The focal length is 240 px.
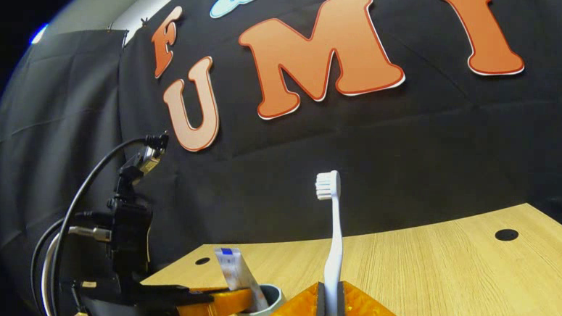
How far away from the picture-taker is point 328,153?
52.9cm

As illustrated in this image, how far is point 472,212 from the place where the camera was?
1.265 ft

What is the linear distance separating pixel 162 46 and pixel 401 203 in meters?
1.09

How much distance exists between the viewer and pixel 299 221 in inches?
24.27

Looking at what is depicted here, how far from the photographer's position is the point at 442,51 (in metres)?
0.35

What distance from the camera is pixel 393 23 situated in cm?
38.1

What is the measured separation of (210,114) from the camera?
0.69 metres

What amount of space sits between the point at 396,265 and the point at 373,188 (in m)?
0.21

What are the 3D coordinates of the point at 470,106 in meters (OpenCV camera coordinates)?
(0.377, -0.138, 0.347)

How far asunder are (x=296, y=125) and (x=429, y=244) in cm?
43.1

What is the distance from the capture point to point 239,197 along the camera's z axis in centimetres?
70.2

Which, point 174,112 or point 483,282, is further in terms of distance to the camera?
point 174,112

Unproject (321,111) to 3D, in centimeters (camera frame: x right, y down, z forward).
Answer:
(8.9, -12.1, 51.4)

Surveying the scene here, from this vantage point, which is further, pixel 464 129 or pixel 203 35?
pixel 203 35

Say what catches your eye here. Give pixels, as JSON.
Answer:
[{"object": "black cable", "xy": [71, 208]}, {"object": "white toothbrush", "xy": [333, 264]}, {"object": "cup", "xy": [270, 298]}]

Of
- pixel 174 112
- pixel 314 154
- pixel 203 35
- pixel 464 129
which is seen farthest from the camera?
pixel 174 112

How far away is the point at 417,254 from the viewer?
0.35 meters

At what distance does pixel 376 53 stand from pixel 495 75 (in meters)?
0.27
